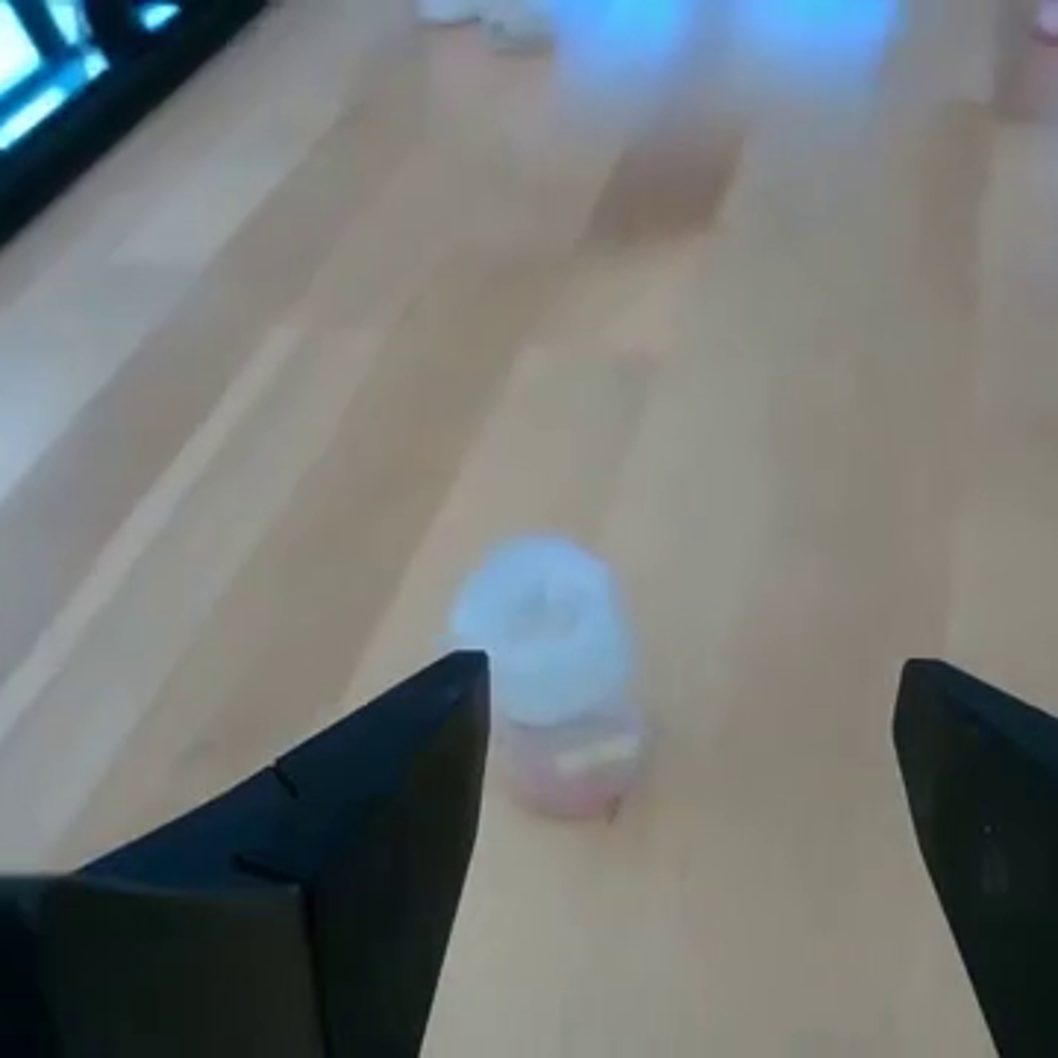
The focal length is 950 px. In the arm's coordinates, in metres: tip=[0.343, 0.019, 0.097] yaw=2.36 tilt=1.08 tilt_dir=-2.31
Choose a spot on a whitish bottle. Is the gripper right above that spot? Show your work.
Whitish bottle: at (553, 674)
Going straight down, the gripper lands at: (706, 990)
Error right in the picture ≈ -0.025 m
Error up in the picture ≈ 0.041 m
Picture right, in the arm's axes = (cos(yaw), sin(yaw)) = (cos(2.36), sin(2.36)) = (-0.710, 0.704)
Picture up, in the arm's axes = (-sin(yaw), cos(yaw)) = (-0.704, -0.710)
Move = error right · picture right + error up · picture up = -0.025 · (-0.710, 0.704) + 0.041 · (-0.704, -0.710) = (-0.011, -0.047) m
New position = tip + move = (0.343, 0.019) + (-0.011, -0.047) = (0.332, -0.028) m
Length of the move = √((-0.011)² + (-0.047)²) = 0.048 m
Lined up (within 0.02 m)? 0.048 ≥ 0.02, so no
